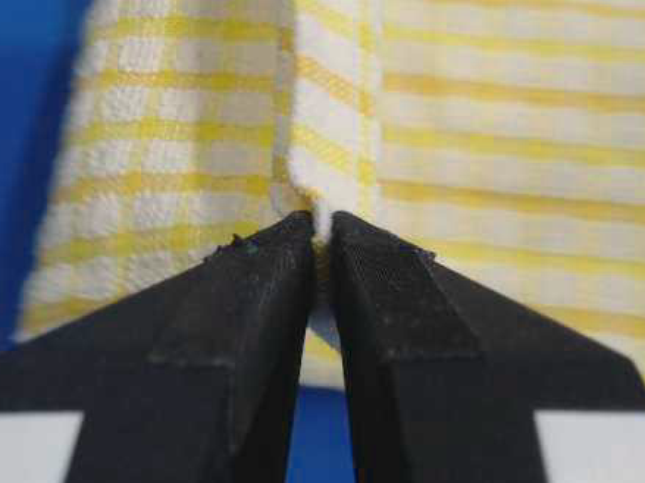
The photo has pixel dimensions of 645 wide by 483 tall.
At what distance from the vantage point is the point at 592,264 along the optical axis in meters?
0.210

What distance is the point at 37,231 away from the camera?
0.228m

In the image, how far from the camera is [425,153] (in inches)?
8.63

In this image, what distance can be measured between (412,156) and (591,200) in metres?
0.042

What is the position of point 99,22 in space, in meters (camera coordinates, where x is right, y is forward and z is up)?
(-0.057, 0.238, 0.056)

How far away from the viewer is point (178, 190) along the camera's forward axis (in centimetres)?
22.0

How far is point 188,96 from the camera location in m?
0.228

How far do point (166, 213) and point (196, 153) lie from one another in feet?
0.055

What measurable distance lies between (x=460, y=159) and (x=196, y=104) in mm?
65

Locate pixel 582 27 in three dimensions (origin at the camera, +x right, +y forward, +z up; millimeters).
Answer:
(63, 226, 52)

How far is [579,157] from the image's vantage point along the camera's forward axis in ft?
0.711

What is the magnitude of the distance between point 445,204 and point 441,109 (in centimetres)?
2.4

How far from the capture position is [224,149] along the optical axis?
0.224 m

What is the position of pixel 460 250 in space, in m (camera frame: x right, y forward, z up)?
(0.031, 0.212, -0.002)

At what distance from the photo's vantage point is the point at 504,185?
0.708 feet

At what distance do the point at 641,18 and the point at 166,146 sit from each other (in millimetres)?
119

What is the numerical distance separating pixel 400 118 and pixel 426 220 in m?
0.026

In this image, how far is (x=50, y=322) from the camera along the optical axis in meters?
0.215
